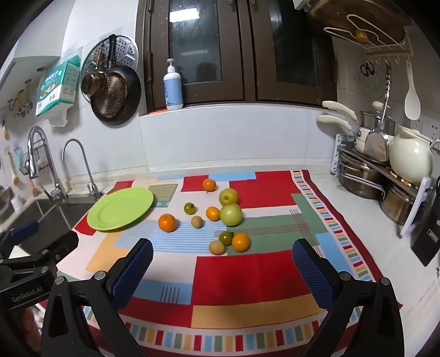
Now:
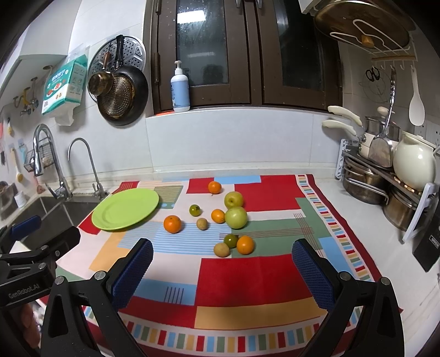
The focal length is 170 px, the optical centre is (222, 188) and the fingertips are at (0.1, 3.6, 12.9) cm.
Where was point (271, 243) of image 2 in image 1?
[267, 240]
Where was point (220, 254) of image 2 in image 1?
[216, 252]
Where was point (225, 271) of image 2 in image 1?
[221, 269]
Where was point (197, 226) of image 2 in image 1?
[191, 224]
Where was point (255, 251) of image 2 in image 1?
[251, 248]
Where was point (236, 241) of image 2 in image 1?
[231, 238]
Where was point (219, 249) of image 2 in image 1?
[214, 247]
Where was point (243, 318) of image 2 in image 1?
[241, 317]
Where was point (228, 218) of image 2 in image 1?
[223, 216]
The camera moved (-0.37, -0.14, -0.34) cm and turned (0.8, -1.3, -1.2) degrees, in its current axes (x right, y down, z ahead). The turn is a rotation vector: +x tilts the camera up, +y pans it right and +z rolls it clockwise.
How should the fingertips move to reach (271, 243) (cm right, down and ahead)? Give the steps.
Same point in image 1: (267, 240)
Lens distortion: small
With the camera's turn undone = (267, 240) rotated by (-0.8, 1.3, 1.2) degrees = (270, 244)
Parallax in x = 270 − 271 = -1 px, too small to triangulate
Estimated depth ≈ 32.4 cm
Right of the camera ≈ 10.0 cm
Down from the camera ≈ 11.3 cm
From the fingertips = (right, down, depth) − fingertips = (10.0, 11.3, 32.4) − (0.1, 3.6, 12.9) = (9.9, 7.7, 19.5) cm
Would closing now pinch that exact spot? no
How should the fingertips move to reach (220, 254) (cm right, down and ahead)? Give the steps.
Same point in image 1: (216, 252)
Lens distortion: small
With the camera's turn undone = (216, 252) rotated by (-0.8, 1.3, 1.2) degrees = (218, 255)
Parallax in x = 218 − 220 = -2 px, too small to triangulate
Estimated depth ≈ 29.5 cm
Right of the camera ≈ -0.3 cm
Down from the camera ≈ 12.2 cm
From the fingertips = (right, down, depth) − fingertips = (-0.3, 12.2, 29.5) − (0.1, 3.6, 12.9) = (-0.4, 8.6, 16.6) cm
Would closing now pinch that exact spot? no
